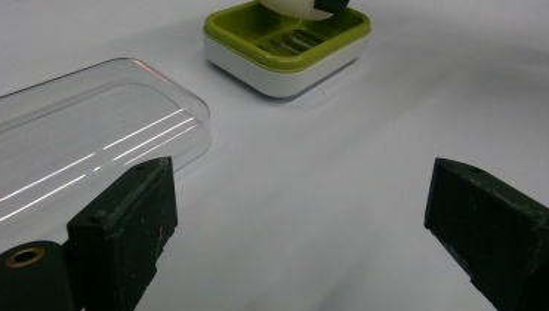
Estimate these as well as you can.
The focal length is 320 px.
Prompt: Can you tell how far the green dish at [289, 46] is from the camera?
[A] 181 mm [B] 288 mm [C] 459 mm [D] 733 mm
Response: B

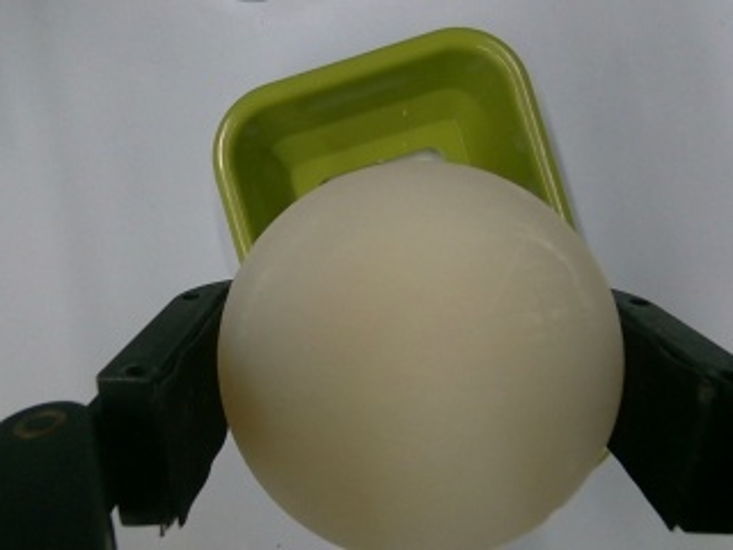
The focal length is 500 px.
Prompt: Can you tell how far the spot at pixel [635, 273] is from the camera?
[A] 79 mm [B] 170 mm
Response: B

